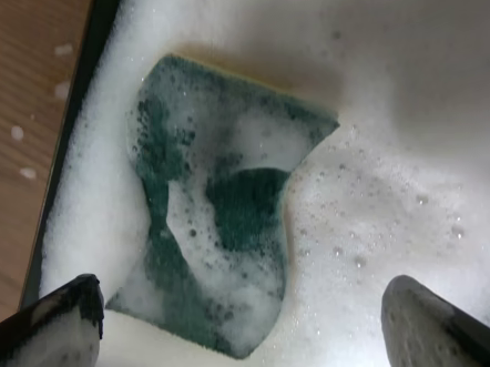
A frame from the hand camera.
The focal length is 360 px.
tool tip to the foamy sponge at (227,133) along axis: 56 mm
lateral correction for the foamy sponge: left by 5 mm
Tool tip up/down in camera frame to the foamy sponge: up
